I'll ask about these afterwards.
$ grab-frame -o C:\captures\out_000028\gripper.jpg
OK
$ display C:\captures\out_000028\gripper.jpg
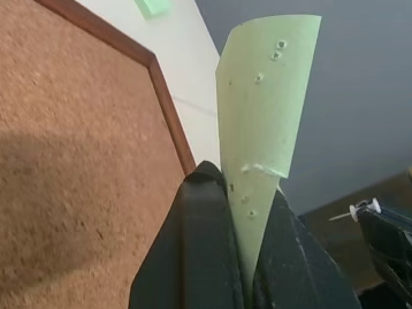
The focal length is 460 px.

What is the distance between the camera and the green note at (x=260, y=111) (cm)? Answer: Approximately 7.5 centimeters
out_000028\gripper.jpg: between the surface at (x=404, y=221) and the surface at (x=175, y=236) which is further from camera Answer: The surface at (x=404, y=221)
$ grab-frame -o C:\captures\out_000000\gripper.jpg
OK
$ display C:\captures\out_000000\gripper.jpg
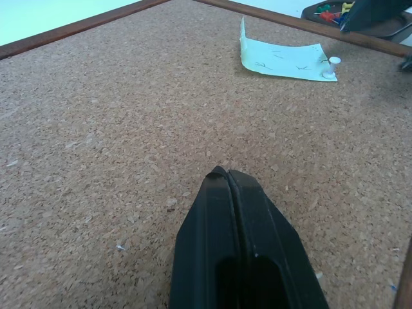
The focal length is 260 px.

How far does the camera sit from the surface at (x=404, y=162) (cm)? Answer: Approximately 11.8 centimeters
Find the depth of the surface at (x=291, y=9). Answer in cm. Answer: Approximately 27.8 centimeters
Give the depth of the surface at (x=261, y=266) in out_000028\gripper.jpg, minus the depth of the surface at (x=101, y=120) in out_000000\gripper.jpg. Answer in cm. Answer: -7.0 centimeters
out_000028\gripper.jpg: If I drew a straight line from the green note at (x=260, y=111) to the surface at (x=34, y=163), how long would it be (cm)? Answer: Approximately 11.2 centimeters
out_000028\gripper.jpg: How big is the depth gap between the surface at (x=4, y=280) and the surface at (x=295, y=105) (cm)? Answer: Approximately 5.2 centimeters
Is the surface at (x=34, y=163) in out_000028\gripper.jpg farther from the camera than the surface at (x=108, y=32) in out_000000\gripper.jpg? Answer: No
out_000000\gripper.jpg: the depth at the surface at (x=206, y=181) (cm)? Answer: Approximately 9.2 centimeters
